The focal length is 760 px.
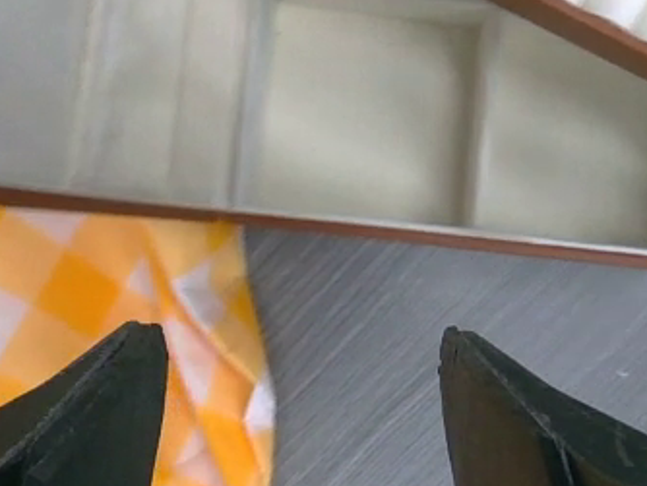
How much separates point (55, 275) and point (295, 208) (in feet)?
0.309

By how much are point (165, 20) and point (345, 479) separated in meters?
0.190

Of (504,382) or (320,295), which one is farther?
(320,295)

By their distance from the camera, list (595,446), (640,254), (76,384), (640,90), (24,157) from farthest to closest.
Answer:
(640,90) > (640,254) > (24,157) > (76,384) > (595,446)

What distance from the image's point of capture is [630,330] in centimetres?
30.5

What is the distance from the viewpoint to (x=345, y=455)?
30.8 cm

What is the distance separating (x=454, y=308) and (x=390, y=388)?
0.135 feet

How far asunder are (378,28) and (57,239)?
0.149m

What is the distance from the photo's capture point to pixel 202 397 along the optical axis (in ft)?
0.914

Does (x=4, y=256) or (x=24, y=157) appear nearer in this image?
(x=24, y=157)

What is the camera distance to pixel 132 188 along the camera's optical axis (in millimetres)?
227

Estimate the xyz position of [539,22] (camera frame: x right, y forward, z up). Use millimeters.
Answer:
(58, 203, 59)

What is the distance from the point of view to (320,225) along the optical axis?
0.830 feet

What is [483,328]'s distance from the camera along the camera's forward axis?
0.306m

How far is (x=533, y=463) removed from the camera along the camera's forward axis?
90mm

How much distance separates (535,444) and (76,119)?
154mm

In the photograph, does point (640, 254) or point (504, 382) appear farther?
point (640, 254)

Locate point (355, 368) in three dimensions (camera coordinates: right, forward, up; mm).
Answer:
(13, 308, -51)

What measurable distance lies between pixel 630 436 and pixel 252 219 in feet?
0.580

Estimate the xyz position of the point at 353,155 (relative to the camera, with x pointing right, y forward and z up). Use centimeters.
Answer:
(1.2, 30.1, 3.4)

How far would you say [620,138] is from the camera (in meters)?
0.299

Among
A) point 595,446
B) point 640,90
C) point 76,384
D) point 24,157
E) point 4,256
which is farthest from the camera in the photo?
point 640,90

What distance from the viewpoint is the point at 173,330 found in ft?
0.911
